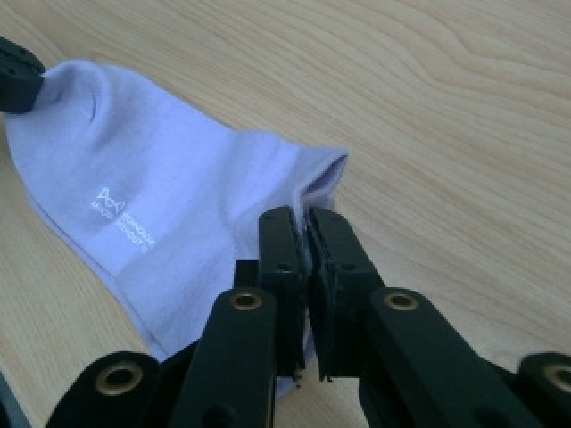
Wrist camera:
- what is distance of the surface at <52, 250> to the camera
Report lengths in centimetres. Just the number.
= 17.0
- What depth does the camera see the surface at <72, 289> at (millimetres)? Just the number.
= 160
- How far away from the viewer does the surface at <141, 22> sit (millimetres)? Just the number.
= 236
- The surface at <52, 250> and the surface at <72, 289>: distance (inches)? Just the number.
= 0.9
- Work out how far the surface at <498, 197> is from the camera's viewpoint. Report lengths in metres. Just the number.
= 0.159
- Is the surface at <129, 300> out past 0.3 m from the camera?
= No
